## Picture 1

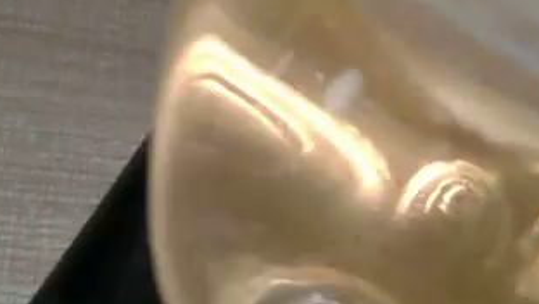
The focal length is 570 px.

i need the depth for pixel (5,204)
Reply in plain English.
In this image, the depth of pixel (5,204) is roughly 182 millimetres.

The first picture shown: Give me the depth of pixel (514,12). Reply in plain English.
The depth of pixel (514,12) is 243 millimetres.

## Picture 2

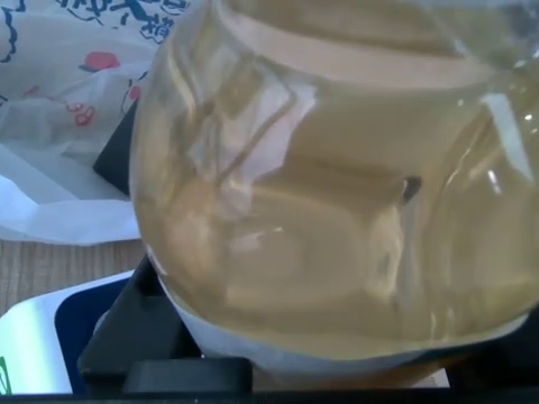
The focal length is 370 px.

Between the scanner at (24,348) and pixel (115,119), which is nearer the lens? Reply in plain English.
Between the scanner at (24,348) and pixel (115,119), the nearer to the camera turns out to be the scanner at (24,348).

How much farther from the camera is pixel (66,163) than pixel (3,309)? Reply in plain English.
Compared with pixel (3,309), pixel (66,163) is farther from the lens by 55 millimetres.

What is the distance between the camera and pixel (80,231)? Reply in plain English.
From the viewpoint of this photo, pixel (80,231) is 174 millimetres away.

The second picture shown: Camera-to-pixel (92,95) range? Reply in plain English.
Relative to the camera, pixel (92,95) sits at a depth of 274 millimetres.

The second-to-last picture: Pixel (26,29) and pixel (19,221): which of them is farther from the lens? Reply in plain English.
Given pixel (26,29) and pixel (19,221), the farther one from the lens is pixel (26,29).

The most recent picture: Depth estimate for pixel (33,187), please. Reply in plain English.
From the look of it, pixel (33,187) is 161 millimetres from the camera.

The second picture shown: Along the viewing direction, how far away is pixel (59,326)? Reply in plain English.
The camera's distance to pixel (59,326) comes out to 153 millimetres.

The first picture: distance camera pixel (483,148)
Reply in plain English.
From the lens, pixel (483,148) is about 198 millimetres away.

